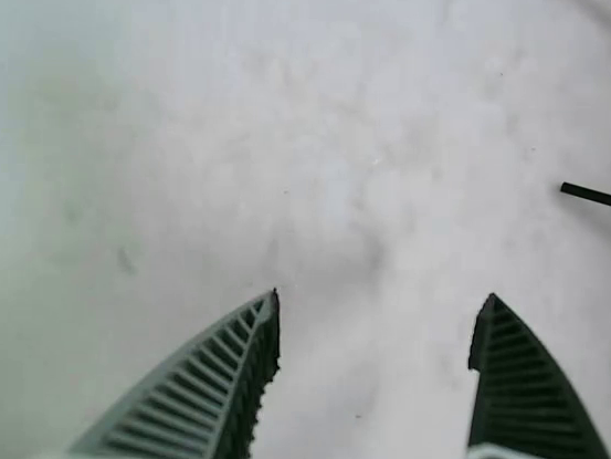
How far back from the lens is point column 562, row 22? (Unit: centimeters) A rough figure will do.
around 14 cm
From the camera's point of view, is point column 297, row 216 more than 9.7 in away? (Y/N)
N
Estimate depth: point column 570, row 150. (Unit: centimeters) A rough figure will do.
around 14 cm
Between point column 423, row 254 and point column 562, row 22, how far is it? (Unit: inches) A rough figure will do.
around 3 in
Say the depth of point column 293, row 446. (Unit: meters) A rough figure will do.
around 0.15 m
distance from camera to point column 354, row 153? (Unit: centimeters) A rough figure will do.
around 15 cm
